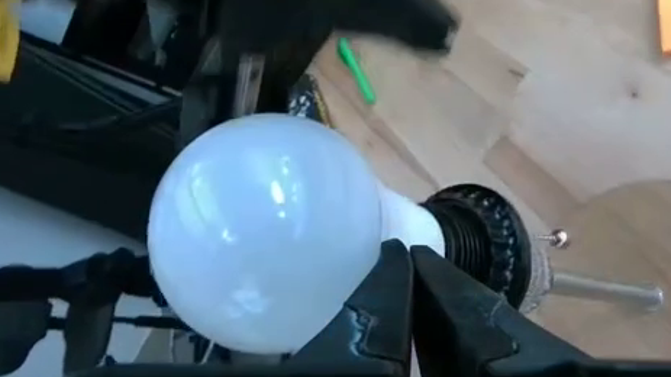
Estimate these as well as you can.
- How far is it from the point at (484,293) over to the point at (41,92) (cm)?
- Around 285.4 centimeters, point to point.
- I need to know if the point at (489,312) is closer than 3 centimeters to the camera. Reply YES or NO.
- NO.
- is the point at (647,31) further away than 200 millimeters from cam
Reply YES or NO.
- YES.
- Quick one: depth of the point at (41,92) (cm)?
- Around 245.1 centimeters.
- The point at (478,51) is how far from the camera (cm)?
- Maybe 44.3 centimeters.
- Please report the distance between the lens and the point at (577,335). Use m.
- Approximately 0.310 meters.
